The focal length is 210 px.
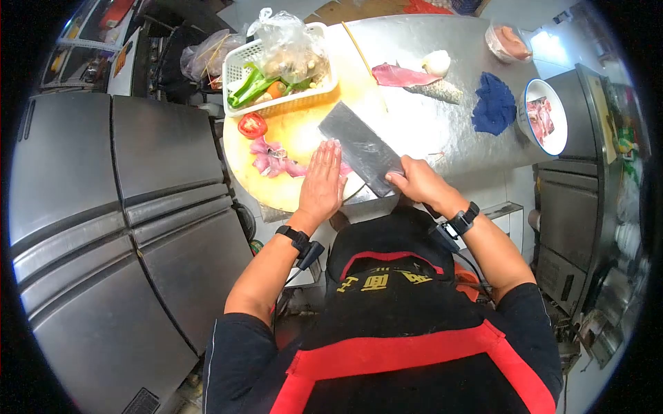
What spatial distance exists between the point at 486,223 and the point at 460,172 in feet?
0.729

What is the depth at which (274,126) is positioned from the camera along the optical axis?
1.543 ft

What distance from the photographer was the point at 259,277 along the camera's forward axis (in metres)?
0.338

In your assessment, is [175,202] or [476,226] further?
[175,202]

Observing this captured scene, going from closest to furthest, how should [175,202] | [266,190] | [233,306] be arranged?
[233,306], [266,190], [175,202]

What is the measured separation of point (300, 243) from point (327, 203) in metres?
0.099

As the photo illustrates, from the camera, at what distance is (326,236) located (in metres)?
1.315

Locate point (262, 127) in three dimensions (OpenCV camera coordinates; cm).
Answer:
(-17.1, -19.4, 45.6)

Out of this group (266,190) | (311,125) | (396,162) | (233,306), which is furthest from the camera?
(266,190)

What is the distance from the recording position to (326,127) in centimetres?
44.0

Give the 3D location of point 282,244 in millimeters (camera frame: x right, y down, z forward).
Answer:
(-99, 66, 394)

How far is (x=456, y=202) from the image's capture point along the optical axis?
1.070 feet

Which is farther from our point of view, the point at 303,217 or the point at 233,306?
the point at 303,217

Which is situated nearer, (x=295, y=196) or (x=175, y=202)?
(x=295, y=196)

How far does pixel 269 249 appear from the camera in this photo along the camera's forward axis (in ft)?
1.251

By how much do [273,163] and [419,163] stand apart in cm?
32.2

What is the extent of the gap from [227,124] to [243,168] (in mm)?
135

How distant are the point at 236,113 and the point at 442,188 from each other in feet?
1.487

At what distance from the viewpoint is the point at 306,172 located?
47.6cm

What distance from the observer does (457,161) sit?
1.499ft

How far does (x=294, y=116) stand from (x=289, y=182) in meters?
0.157

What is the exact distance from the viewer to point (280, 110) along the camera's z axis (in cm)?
45.8

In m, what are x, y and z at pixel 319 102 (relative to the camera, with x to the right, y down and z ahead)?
(-0.033, -0.248, 0.445)
